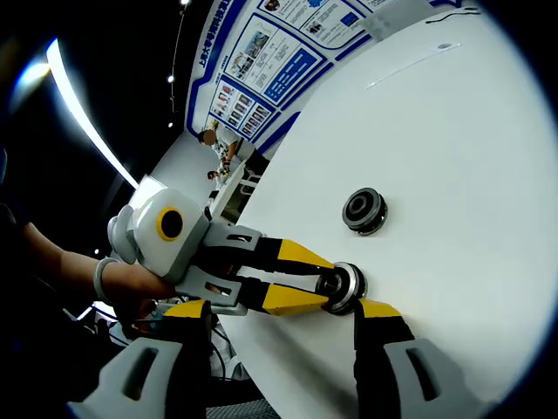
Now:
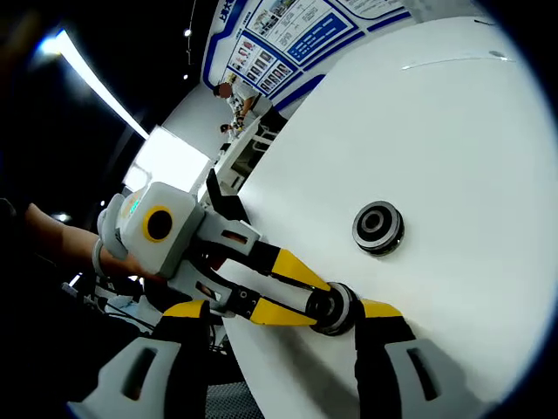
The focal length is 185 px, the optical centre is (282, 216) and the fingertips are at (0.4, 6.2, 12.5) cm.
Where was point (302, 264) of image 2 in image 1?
[306, 249]
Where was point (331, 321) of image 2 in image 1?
[340, 296]
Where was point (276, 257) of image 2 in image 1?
[280, 246]
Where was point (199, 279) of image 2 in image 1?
[208, 280]
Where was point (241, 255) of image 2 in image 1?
[247, 251]
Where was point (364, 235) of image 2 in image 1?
[352, 216]
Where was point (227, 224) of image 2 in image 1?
[231, 230]
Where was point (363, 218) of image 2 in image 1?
[349, 204]
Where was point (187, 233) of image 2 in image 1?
[195, 237]
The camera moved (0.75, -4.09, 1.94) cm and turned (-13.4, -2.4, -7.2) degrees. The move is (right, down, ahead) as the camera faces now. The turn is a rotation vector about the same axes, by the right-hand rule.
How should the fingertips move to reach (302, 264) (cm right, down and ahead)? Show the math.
Match in image 1: (306, 249)
Lens distortion: small
Corrected for the turn = (306, 249) rotated by (13.4, 2.4, 7.2) degrees = (312, 209)
Disparity in y = 209 - 264 = -55 px
Pixels from centre = 209 - 216 = -7 px
Depth = (focal length * move down - pixels from centre * move ahead) / disparity = (185 * (-4.09) - (-7) * 1.94) / (-55) = (-756.65 - (-13.58)) / (-55) = -743.07 / (-55) = 13.5 cm
Right of the camera: about 1.6 cm
Down from the camera: about 3.7 cm
Offset = (right, down, depth) - fingertips = (1.6, 3.7, 13.5) - (0.4, 6.2, 12.5) = (1.2, -2.5, 1.0) cm
Would the fingertips close on that exact spot? no
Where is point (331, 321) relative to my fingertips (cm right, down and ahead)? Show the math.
Match in image 1: (340, 296)
Lens distortion: too large to triangulate
Depth by eye: about 11.2 cm
Right of the camera: about 3.5 cm
Down from the camera: about 7.4 cm
Offset = (right, down, depth) - fingertips = (3.5, 7.4, 11.2) - (0.4, 6.2, 12.5) = (3.1, 1.2, -1.3) cm
Would the fingertips close on that exact spot? maybe
